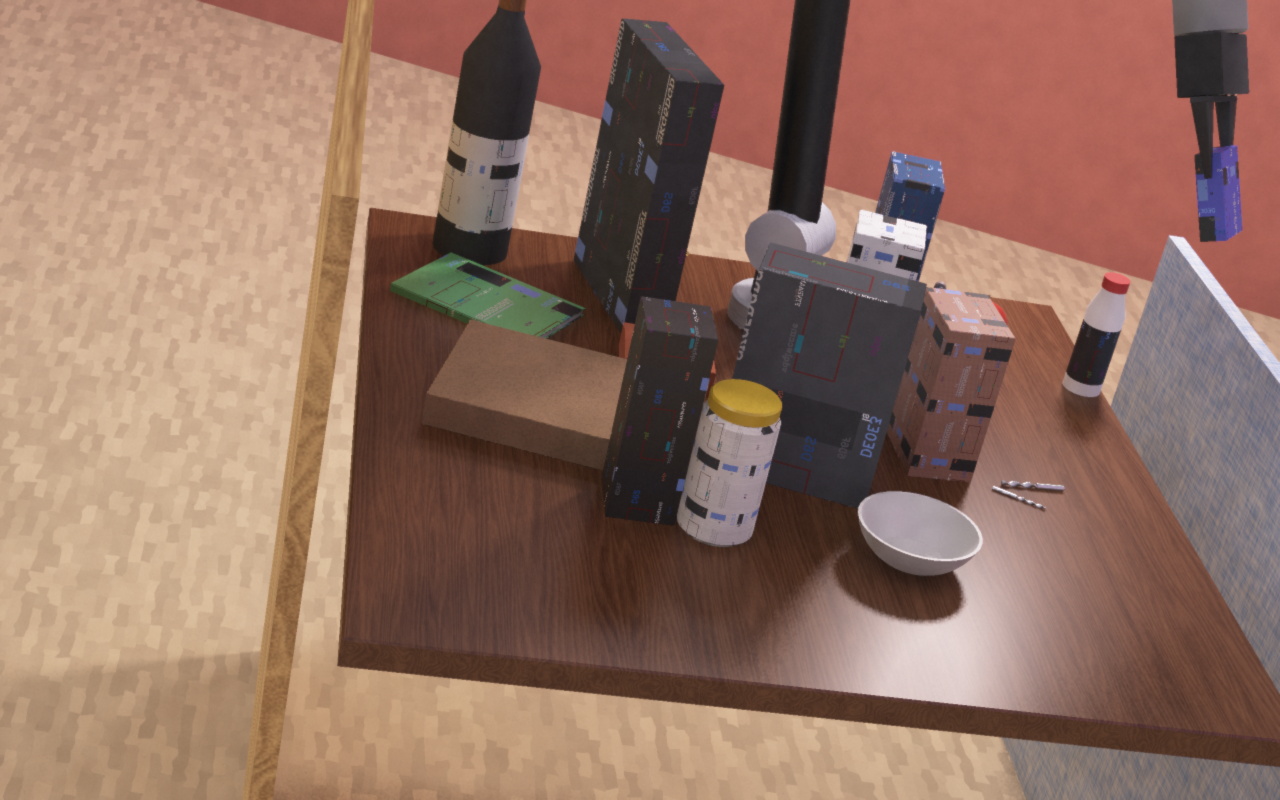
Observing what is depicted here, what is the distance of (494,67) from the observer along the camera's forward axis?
2.286m

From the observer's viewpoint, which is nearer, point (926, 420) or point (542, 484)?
point (542, 484)

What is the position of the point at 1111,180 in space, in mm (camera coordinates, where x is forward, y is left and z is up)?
(4536, -1025, 477)

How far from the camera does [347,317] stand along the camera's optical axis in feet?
12.105

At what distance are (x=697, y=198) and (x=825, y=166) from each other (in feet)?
0.536

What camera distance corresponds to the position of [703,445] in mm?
1913

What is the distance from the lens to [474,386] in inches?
81.07

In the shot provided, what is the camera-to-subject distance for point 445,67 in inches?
192.13

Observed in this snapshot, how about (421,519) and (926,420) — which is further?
(926,420)

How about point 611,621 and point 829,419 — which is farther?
point 829,419

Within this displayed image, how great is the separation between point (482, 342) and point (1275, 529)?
0.868 meters

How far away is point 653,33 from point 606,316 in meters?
0.317

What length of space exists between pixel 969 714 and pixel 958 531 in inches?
10.20

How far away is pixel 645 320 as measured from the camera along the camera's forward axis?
1882mm

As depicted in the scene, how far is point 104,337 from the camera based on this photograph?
3.453 m

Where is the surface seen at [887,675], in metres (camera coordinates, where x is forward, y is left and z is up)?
(1.817, -0.216, -0.240)

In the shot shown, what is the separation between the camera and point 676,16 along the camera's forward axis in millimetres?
4669
